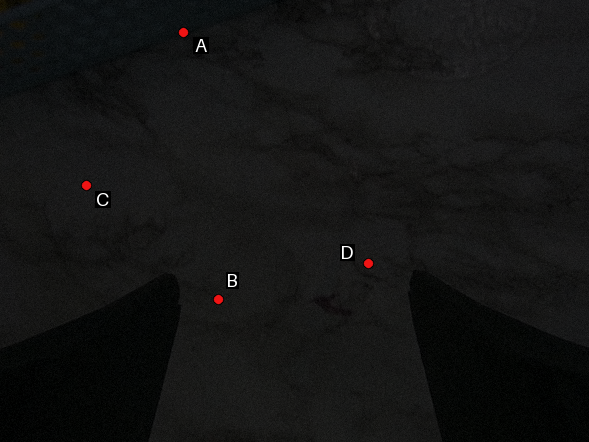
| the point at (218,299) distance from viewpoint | 29 cm |
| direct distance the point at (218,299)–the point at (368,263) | 11 cm |
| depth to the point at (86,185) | 30 cm |
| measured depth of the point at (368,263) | 27 cm |
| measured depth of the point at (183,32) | 29 cm |
